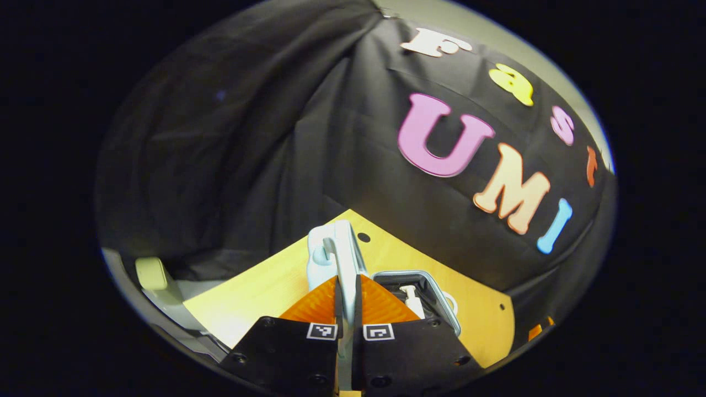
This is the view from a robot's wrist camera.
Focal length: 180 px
Prompt: Depth comparison between the spot at pixel x=214, y=236 and the white skin care bottle seen at x=411, y=298: which is farther?
Response: spot at pixel x=214, y=236

Prompt: How far is the spot at pixel x=310, y=184 from me, looking through this camera? In centimetres, please. A rough figure will do. Just the number.
Response: 80

Prompt: Need the camera-distance difference: the spot at pixel x=397, y=144 minus the spot at pixel x=322, y=326. In centimetres, please. A rough figure will do. Just the number.
Response: 54

Prompt: What is the distance between the camera and the spot at pixel x=295, y=213? In centimetres, please. A rough figure will do. Just the number.
Response: 88

